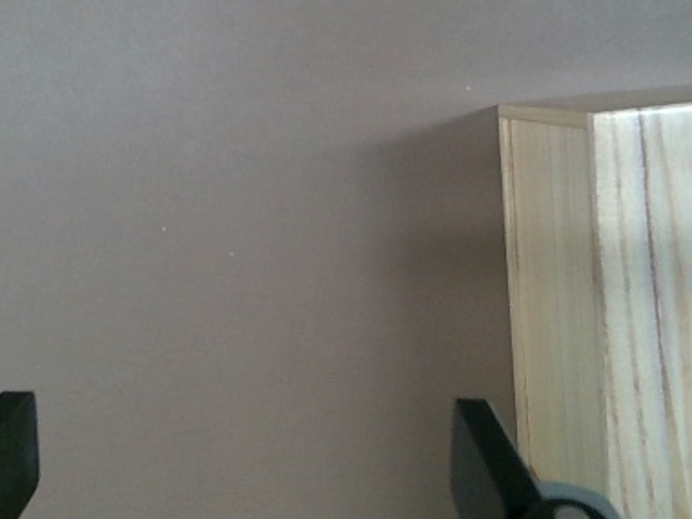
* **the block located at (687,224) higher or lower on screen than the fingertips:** higher
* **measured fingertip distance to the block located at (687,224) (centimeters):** 36
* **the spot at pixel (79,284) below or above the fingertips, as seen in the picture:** above
